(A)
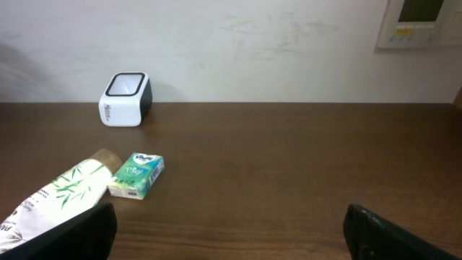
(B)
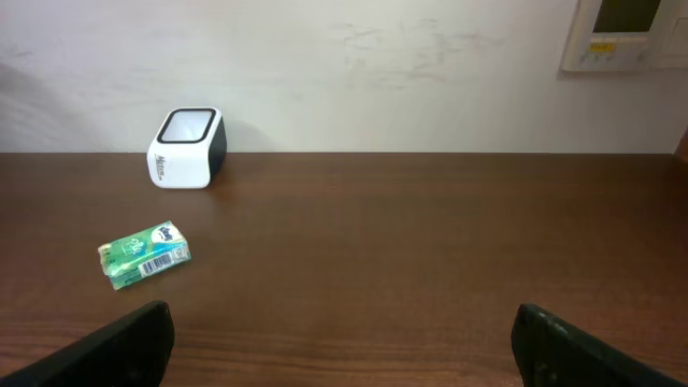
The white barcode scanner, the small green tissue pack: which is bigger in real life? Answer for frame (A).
the white barcode scanner
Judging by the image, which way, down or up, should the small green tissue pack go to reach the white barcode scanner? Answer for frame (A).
up
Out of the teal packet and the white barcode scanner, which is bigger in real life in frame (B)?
the white barcode scanner
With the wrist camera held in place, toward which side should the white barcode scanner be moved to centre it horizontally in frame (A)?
right
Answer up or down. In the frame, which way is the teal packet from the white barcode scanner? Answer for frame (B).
down
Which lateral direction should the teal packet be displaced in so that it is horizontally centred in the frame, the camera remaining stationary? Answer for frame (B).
right
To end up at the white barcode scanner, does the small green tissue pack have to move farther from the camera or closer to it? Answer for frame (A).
farther
